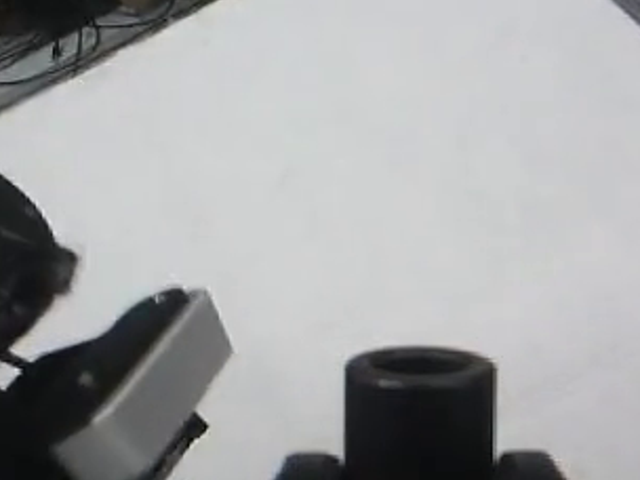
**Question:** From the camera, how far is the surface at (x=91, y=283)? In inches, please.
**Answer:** It's roughly 24.9 in from the lens.

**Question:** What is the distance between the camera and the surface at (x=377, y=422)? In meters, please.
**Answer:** About 0.110 m.

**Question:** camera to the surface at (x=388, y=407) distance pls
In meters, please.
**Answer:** 0.109 m from the camera.

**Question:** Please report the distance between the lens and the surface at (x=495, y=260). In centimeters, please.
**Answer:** Estimated at 55.0 cm.

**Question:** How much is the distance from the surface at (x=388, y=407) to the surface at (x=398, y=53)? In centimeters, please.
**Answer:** Estimated: 58.0 cm.

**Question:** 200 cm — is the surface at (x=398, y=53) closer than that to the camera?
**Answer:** yes

